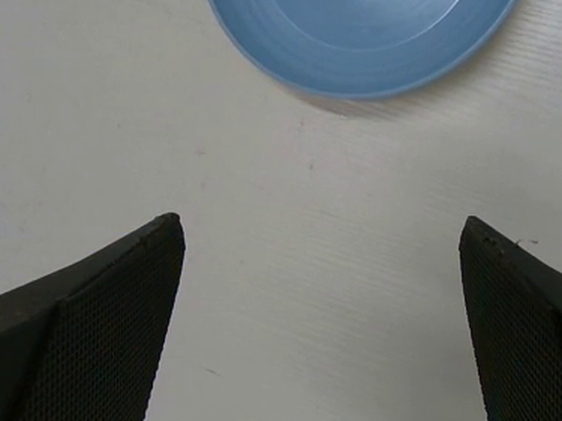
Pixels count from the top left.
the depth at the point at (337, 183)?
Roughly 370mm
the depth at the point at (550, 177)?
Roughly 324mm
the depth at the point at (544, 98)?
Roughly 319mm
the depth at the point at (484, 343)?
Roughly 122mm
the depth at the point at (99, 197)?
Roughly 434mm
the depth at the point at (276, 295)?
Roughly 395mm
